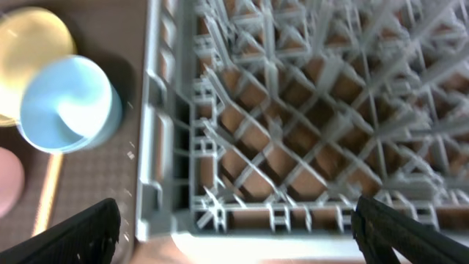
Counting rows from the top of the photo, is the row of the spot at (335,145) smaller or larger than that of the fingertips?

smaller

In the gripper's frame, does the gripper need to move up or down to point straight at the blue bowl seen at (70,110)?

down

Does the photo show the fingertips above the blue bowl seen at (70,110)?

no

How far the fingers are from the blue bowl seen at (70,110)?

about 33.0 centimeters

